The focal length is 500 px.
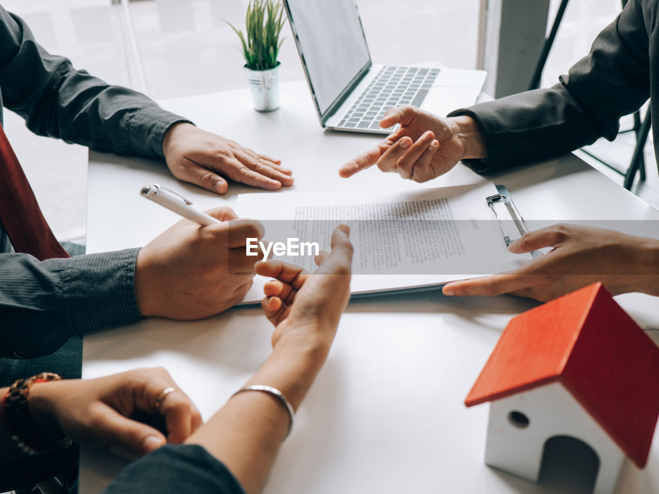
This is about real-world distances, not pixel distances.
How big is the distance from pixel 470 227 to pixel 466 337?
192mm

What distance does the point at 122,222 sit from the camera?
81 cm

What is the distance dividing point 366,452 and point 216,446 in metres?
0.13

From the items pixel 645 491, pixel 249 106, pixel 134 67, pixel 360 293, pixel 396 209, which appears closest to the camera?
pixel 645 491

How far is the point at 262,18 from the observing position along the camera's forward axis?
106 centimetres

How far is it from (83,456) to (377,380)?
0.94ft

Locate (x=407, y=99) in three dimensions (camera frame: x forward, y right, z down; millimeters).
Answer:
(1142, 177, -334)

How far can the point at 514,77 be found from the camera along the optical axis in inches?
78.8

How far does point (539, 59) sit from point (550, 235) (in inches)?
53.0

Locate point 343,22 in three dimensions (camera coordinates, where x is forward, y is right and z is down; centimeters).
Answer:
(116, 3, -52)

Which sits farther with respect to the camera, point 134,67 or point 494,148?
point 134,67

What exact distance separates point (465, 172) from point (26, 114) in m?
0.93

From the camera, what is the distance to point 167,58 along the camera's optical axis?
3709 mm

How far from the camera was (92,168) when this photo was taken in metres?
0.97

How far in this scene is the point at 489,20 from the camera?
81.1 inches

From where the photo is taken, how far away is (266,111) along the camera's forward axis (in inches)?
46.0

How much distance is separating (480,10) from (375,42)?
1742 mm

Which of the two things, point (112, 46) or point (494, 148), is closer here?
point (494, 148)

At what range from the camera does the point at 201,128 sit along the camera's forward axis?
107 cm

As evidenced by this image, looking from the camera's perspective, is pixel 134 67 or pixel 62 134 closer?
pixel 62 134

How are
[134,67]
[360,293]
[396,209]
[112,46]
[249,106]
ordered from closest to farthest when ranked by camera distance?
[360,293] < [396,209] < [249,106] < [134,67] < [112,46]

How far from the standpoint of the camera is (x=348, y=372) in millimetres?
533

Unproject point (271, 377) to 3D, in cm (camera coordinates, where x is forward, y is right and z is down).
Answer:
(48, -5, 12)
